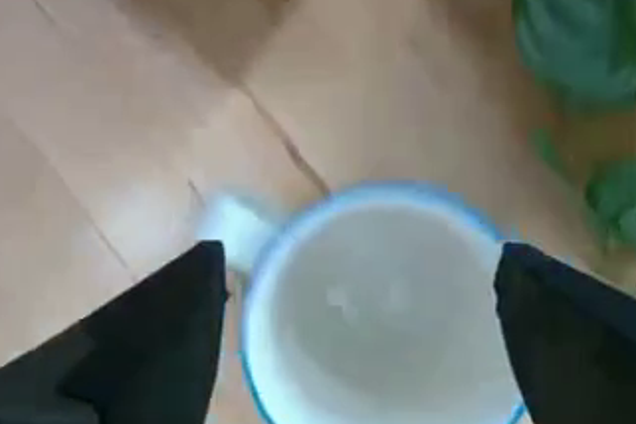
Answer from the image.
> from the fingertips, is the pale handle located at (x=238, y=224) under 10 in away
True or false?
true
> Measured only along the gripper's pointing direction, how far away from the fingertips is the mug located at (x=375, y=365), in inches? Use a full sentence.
Counting only the direction the gripper points, the mug located at (x=375, y=365) is ahead of the jaw tips by 2.6 in.
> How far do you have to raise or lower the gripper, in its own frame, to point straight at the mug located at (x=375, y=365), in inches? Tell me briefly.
The gripper should go 2.7 in down.
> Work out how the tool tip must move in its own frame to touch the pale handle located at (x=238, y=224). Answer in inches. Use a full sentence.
It's 1.9 in to the left, 2.8 in down and 6.7 in forward.
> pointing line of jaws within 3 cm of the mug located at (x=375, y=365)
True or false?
false
